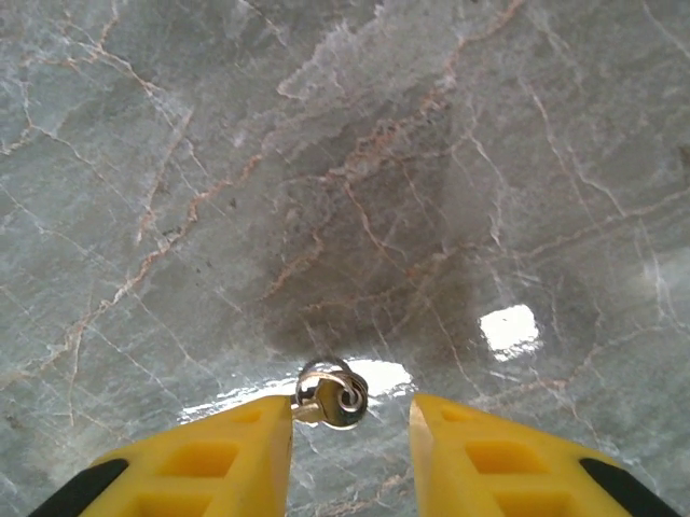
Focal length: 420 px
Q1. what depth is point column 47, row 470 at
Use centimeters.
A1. 12.6 centimeters

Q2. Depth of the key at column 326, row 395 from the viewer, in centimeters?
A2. 10.7 centimeters

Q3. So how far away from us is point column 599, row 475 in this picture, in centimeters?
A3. 6.0 centimeters

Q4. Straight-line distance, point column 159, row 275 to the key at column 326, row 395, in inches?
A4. 2.1 inches

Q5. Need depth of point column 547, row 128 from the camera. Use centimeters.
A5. 9.0 centimeters

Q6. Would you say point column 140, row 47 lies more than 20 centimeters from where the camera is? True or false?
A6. False

